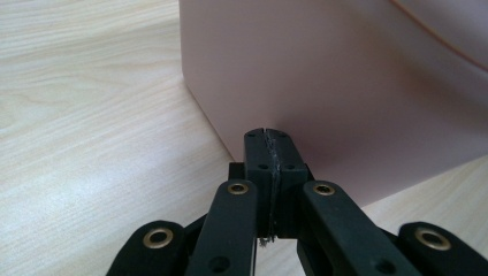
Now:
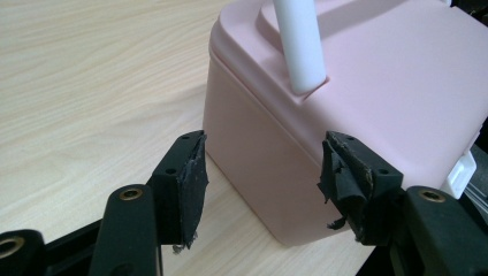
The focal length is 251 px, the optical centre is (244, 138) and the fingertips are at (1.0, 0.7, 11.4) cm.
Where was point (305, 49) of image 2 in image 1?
out of view
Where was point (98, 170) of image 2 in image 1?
[63, 121]
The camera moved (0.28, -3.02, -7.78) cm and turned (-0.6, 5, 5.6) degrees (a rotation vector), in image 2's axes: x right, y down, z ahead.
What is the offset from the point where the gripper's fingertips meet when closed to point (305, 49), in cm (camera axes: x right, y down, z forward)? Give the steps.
In image 1: out of view, so can't triangulate
Estimated depth: about 11.7 cm
Right of the camera = (x - centre x) * depth / focal length = (305 - 244) * 11.7 / 251 = 2.8 cm
Down from the camera = (y - centre y) * depth / focal length = (49 - 138) * 11.7 / 251 = -4.1 cm
Offset = (right, down, depth) - fingertips = (2.8, -4.1, 11.7) - (1.0, 0.7, 11.4) = (1.8, -4.8, 0.3) cm
Between the fingers? no
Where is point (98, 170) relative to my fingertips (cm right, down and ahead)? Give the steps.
In image 1: (63, 121)
Lens distortion: small
Corrected for the turn = (63, 121) rotated by (0.6, -5, -5.6) degrees = (26, 137)
Parallax in x = 26 - 98 = -72 px
Pixels from centre = 26 - 244 = -218 px
Depth = (focal length * move right - pixels from centre * move ahead) / parallax = (251 * 0.28 - (-218) * (-7.78)) / (-72) = (70.28 - 1696.04) / (-72) = -1625.76 / (-72) = 22.6 cm
Right of the camera = (x - centre x) * depth / focal length = (98 - 244) * 22.6 / 251 = -13.1 cm
Down from the camera = (y - centre y) * depth / focal length = (170 - 138) * 22.6 / 251 = 2.9 cm
Offset = (right, down, depth) - fingertips = (-13.1, 2.9, 22.6) - (1.0, 0.7, 11.4) = (-14.1, 2.2, 11.2) cm
Between the fingers? no
